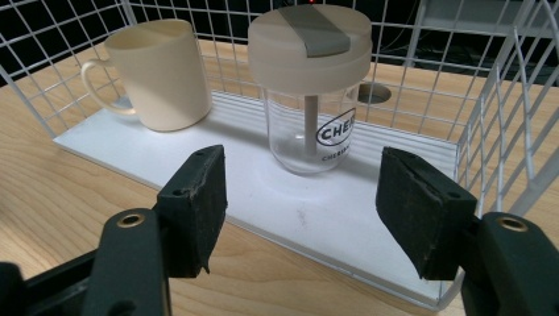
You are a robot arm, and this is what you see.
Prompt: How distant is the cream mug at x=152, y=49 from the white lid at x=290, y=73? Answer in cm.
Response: 14.4

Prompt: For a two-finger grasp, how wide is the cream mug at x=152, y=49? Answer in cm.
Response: 10.9

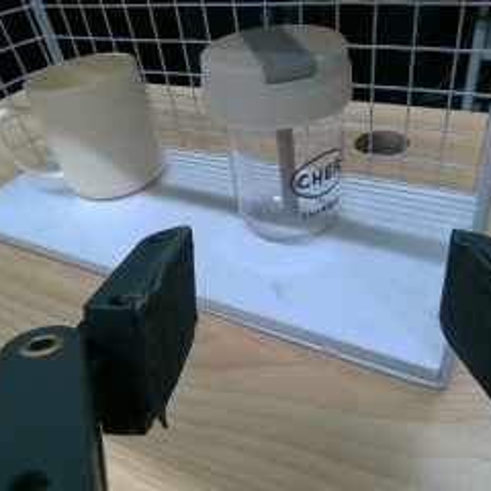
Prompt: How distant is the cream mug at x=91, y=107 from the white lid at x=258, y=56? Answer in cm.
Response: 14.5

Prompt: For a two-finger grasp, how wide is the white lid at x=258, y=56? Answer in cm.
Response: 7.7

